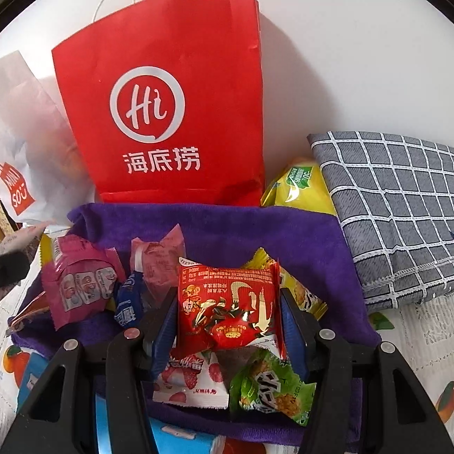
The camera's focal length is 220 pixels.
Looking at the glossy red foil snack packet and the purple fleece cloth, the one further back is the purple fleece cloth.
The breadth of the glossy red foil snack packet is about five centimetres.
